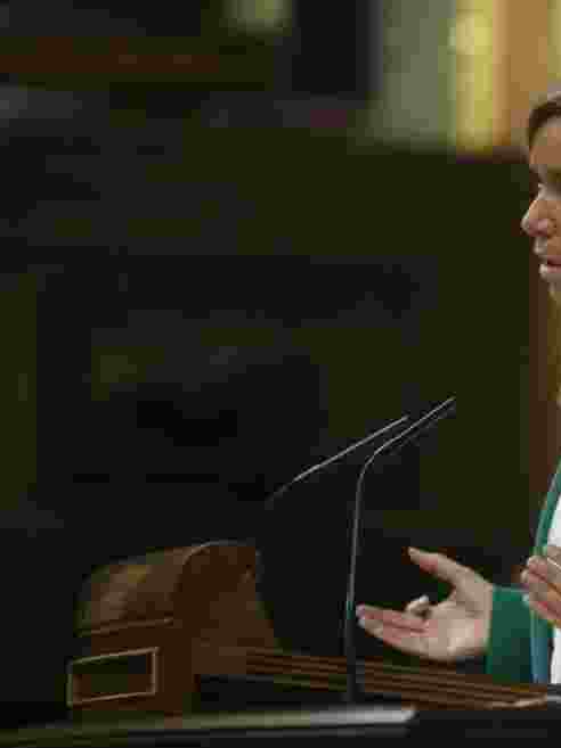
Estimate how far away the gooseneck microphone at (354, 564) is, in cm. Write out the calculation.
Opposite edges: (446, 398), (346, 701)
Physical size across the line of sight ≈ 25.7 cm
Size in pixels = sqrt((446 - 346)^2 + (701 - 398)^2) = 319 px
Focal length ≈ 12460 px
Depth = focal length * physical size / size in pixels = 12460 * 25.7 / 319 = 1003.8 cm
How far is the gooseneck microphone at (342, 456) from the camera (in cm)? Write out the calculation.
Opposite edges: (266, 499), (408, 415)
Physical size across the line of sight ≈ 13.4 cm
Size in pixels = sqrt((408 - 266)^2 + (499 - 415)^2) = 165 px
Depth = focal length * physical size / size in pixels = 12460 * 13.4 / 165 = 1011.9 cm
